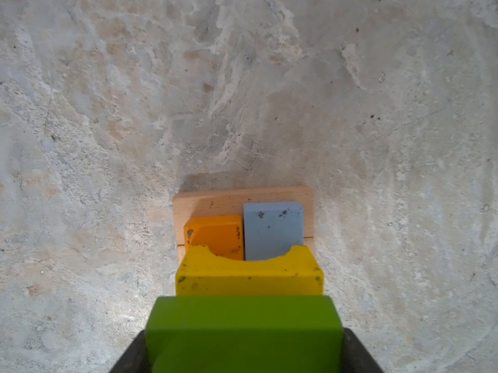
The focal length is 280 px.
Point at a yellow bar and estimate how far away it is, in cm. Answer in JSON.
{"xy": [208, 276], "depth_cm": 10.6}
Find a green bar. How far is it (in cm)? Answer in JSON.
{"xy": [233, 349], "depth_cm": 8.6}
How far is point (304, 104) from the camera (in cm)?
15.7
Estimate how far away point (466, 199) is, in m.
0.166
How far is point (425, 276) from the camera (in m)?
0.173
